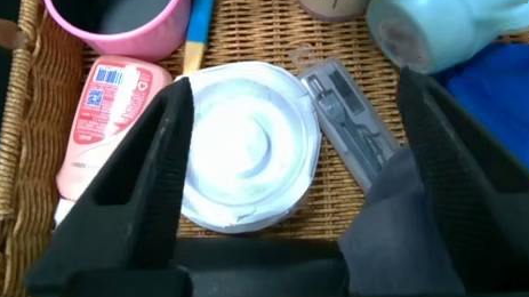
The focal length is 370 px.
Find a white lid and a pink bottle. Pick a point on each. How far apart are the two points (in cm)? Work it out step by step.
White lid: at (255, 139), depth ≈ 22.2 cm
Pink bottle: at (126, 80), depth ≈ 23.4 cm
Offset in the image plane ≈ 9.0 cm
Depth offset = 23.4 − 22.2 = 1.2 cm
Distance = √(offset in the image plane² + depth offset²) = √(9.0² + 1.2²) = 9.1 cm
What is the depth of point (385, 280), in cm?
17.5
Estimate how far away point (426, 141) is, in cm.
10.3
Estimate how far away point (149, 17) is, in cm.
26.7
